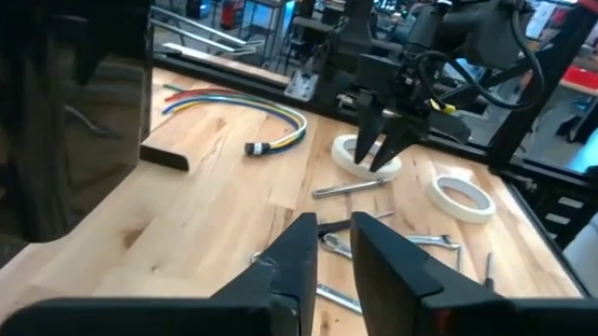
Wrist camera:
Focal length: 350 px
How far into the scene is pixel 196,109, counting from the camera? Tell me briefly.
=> About 0.574 meters.
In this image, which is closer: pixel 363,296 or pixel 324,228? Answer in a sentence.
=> The closer one is pixel 363,296.
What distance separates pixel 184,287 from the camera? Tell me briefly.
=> Around 0.288 meters.
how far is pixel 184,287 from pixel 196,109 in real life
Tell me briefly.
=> Best guess: 0.354 meters.
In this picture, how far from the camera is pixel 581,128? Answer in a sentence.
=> The camera is 3.507 meters from pixel 581,128.
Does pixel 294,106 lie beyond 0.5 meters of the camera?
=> Yes
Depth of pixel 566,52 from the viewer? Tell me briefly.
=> About 0.566 meters from the camera.
